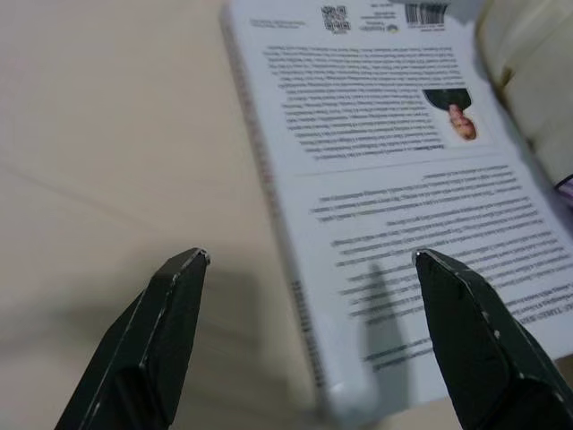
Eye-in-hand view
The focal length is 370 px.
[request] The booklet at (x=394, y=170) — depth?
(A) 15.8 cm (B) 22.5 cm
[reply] A
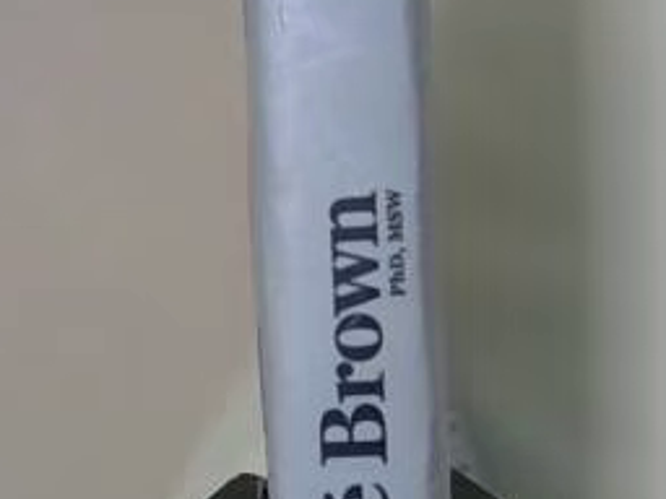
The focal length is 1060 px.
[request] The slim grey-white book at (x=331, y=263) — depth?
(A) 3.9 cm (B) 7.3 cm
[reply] B
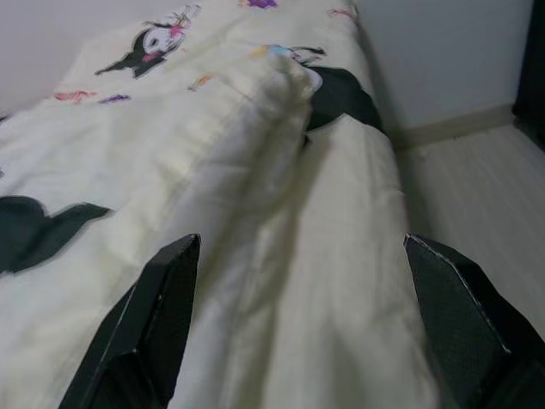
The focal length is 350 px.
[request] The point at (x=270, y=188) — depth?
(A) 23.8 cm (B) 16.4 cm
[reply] A
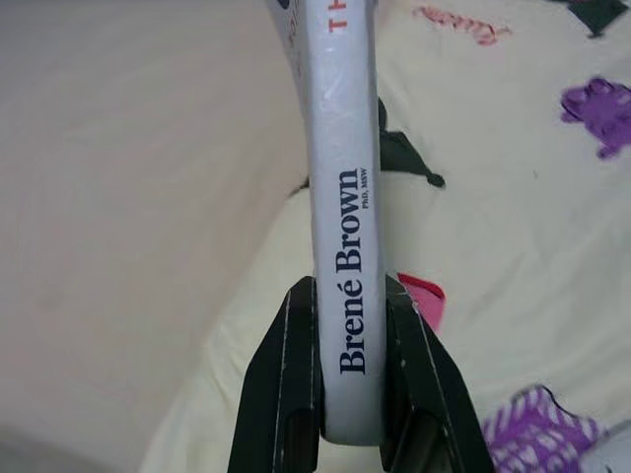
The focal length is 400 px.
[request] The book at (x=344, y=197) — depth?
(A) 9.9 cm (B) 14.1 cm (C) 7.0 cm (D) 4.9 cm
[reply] C
